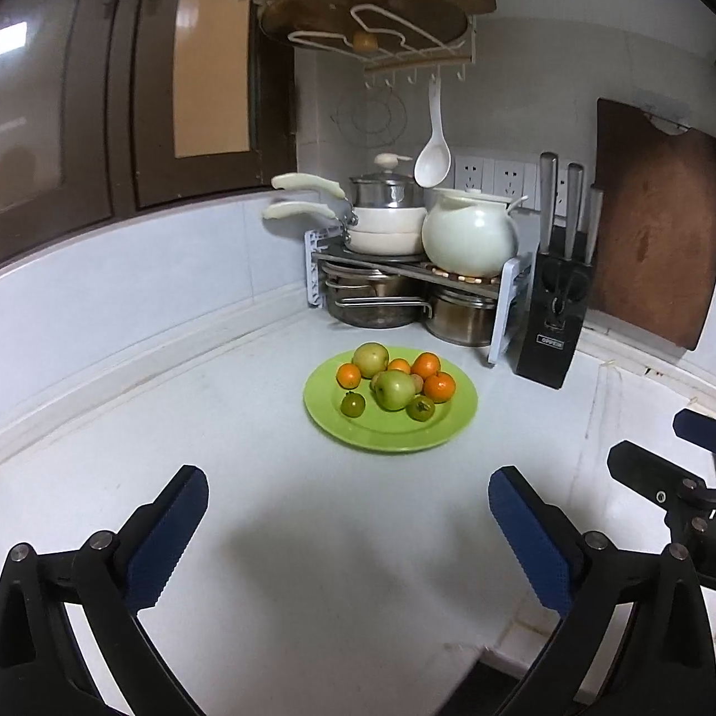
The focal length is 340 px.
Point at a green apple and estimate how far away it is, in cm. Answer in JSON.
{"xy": [394, 391], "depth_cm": 40.4}
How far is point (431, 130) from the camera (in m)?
0.52
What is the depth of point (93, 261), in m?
0.37
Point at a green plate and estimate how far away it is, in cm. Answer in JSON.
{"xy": [381, 431], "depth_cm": 38.5}
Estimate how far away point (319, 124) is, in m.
0.56
